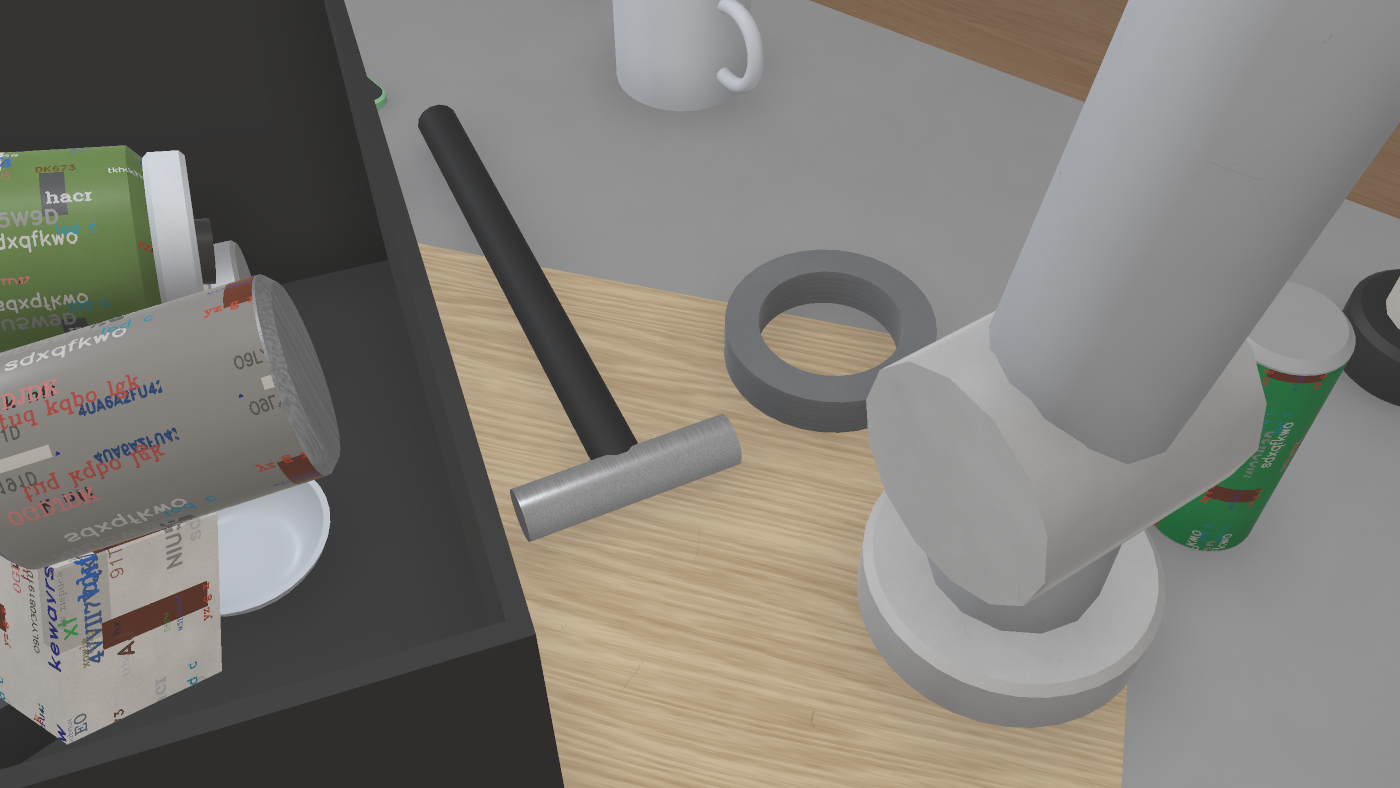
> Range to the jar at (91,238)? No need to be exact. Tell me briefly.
Approximately 449mm.
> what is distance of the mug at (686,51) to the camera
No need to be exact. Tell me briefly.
The mug at (686,51) sits about 796mm away.
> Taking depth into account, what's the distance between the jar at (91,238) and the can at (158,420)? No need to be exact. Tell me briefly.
Roughly 84mm.
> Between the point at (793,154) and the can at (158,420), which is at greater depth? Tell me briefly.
The farther one is the point at (793,154).
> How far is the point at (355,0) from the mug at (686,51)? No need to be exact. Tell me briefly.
Looks like 274mm.
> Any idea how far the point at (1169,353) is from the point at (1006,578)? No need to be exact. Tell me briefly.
~115mm
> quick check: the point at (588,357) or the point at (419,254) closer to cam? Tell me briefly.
the point at (419,254)
